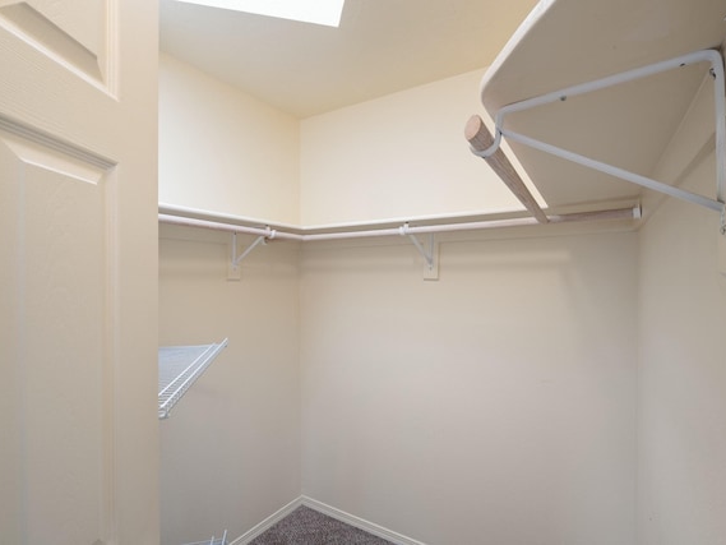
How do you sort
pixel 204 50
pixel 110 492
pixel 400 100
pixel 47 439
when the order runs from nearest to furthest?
pixel 47 439
pixel 110 492
pixel 204 50
pixel 400 100

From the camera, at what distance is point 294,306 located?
2.21m

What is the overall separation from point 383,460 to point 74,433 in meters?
1.74

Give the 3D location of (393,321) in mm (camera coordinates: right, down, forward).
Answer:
(179, 277, 1909)

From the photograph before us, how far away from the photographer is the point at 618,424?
4.45 ft

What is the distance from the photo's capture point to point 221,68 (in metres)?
1.67

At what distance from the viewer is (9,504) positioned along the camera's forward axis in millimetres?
401

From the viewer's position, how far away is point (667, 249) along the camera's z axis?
84cm

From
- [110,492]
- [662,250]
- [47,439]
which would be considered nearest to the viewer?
[47,439]

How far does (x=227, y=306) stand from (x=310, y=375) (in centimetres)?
74

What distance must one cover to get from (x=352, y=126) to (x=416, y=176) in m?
0.54

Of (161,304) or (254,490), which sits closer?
(161,304)

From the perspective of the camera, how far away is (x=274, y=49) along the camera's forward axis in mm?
1515

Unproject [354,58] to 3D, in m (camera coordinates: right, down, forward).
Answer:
(-0.04, -1.00, 1.56)

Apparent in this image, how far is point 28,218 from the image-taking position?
441mm

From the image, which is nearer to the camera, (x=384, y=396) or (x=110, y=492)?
(x=110, y=492)

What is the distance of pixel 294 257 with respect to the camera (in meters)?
2.21

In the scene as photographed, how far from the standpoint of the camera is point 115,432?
22.4 inches

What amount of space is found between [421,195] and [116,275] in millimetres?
1503

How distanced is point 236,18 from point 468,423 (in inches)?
81.4

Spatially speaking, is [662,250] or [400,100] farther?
[400,100]

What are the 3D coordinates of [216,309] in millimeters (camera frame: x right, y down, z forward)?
(-757, 192, 1758)

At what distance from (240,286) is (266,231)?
1.32 ft
